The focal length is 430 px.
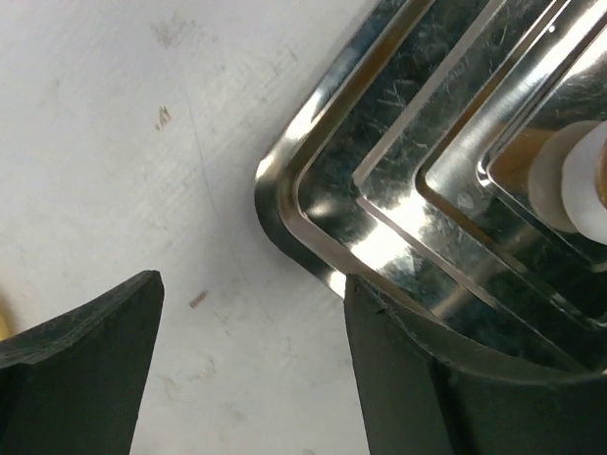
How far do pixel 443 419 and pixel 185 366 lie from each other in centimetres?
18.6

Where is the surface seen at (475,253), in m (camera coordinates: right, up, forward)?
(0.086, -0.013, 0.222)

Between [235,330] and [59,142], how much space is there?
0.129 meters

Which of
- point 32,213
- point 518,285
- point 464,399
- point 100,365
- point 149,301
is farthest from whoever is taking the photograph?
point 518,285

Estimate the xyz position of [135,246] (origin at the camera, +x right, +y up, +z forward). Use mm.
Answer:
(-85, -10, 209)

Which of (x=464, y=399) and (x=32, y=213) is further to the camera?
(x=32, y=213)

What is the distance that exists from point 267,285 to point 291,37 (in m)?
0.120

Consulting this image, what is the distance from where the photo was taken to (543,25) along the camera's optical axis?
20.3cm

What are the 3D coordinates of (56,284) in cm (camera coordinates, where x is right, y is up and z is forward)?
(-12.9, -3.0, 21.0)

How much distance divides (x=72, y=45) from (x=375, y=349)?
0.189 metres

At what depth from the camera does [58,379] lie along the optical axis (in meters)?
0.073

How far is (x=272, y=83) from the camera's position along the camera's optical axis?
7.84 inches

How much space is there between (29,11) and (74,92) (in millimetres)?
40

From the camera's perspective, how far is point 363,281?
13.3cm

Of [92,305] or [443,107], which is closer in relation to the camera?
[92,305]

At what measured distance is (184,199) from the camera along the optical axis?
206 millimetres

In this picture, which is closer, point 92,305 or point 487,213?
point 92,305

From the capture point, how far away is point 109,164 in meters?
0.200

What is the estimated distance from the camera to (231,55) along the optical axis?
7.69 inches

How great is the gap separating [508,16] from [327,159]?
10.4 cm

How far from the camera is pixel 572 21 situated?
0.668ft

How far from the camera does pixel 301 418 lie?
0.770ft

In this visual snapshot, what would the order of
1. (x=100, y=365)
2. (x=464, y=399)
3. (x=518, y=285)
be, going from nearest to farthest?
1. (x=464, y=399)
2. (x=100, y=365)
3. (x=518, y=285)
